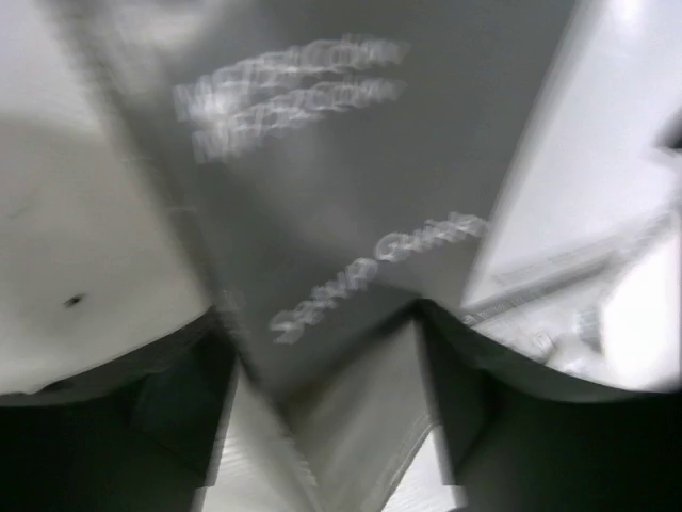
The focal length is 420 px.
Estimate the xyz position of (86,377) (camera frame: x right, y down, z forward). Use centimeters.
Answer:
(-5.1, 2.3, 8.2)

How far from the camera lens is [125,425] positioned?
70 millimetres

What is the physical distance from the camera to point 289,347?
11.7 centimetres

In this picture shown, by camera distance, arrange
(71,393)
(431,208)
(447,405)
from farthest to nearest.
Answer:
(431,208) > (447,405) > (71,393)

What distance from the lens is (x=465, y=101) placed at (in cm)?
11.9

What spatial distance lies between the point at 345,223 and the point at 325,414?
6.3 centimetres

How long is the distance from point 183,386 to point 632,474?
85mm

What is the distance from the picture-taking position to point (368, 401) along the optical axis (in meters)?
0.14

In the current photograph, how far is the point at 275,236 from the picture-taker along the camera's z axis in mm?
103

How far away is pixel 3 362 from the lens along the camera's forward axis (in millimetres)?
126

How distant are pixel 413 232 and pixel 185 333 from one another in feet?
0.23

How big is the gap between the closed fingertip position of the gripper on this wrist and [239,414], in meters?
0.06

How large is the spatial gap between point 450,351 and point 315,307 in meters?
0.04

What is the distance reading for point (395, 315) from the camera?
5.35 inches

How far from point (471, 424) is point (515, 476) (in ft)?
0.06

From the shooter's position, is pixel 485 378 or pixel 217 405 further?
pixel 217 405

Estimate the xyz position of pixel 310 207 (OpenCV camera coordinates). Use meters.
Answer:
(-0.008, -0.014, 0.105)

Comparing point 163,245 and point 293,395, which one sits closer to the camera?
point 293,395

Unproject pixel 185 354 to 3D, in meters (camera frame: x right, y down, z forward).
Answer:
(-0.037, 0.021, 0.096)

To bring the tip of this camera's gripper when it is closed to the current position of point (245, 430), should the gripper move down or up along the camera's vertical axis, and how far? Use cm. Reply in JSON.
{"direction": "down", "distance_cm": 5.5}

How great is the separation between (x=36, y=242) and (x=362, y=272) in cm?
10.4

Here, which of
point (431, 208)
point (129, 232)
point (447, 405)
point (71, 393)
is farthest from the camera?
point (129, 232)

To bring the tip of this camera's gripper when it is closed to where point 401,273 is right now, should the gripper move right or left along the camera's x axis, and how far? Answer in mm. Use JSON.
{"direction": "right", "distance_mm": 24}

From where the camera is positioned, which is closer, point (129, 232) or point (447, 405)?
point (447, 405)

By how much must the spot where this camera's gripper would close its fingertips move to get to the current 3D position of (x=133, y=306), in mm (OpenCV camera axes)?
(-70, 0, 0)

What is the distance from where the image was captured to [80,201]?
0.14m

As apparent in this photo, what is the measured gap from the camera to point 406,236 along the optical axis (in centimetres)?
12.5
